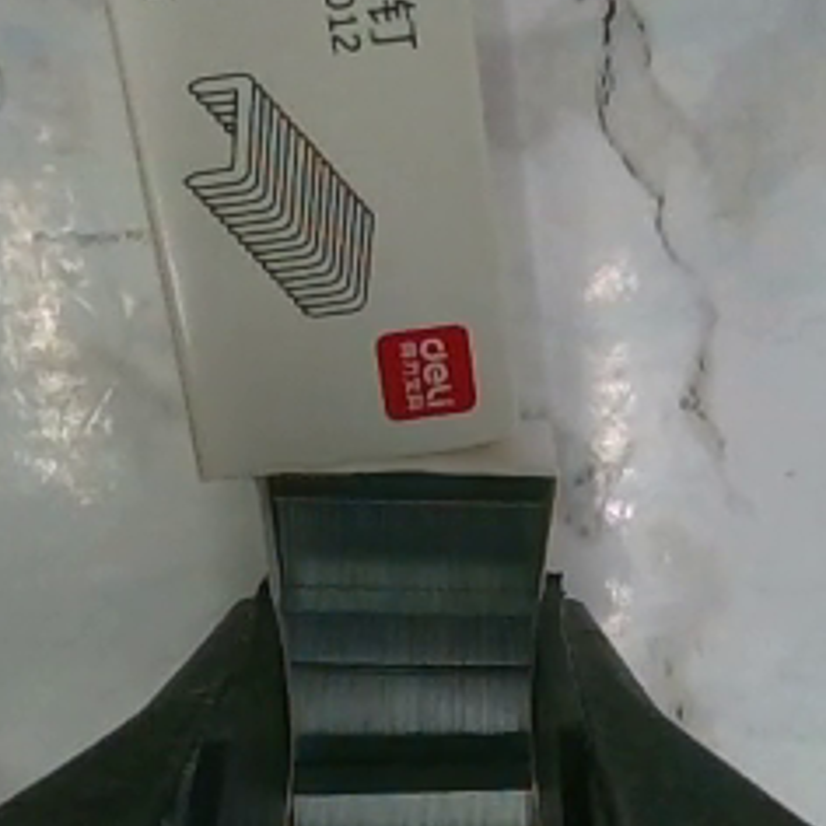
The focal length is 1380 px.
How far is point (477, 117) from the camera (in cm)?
12.0
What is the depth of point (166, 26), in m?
0.115
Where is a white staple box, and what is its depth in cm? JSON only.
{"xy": [309, 152], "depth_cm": 11.9}
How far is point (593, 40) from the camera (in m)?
0.132
